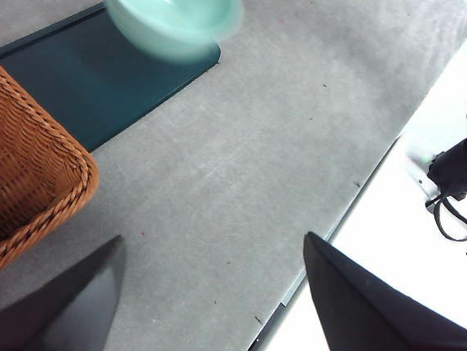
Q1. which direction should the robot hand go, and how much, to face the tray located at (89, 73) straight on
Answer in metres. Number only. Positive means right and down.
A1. [-0.153, -0.007]

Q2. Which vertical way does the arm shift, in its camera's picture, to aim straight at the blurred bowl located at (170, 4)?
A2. up

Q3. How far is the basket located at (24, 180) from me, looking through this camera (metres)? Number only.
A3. 0.356

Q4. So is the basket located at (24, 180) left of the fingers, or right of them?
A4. left

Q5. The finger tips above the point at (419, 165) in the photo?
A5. no

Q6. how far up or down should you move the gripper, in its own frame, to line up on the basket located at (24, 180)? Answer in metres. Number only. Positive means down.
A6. 0.076

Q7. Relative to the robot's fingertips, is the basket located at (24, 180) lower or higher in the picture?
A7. higher

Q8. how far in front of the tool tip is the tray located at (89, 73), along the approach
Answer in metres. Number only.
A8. 0.344

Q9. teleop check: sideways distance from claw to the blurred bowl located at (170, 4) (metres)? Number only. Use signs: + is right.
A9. -0.054

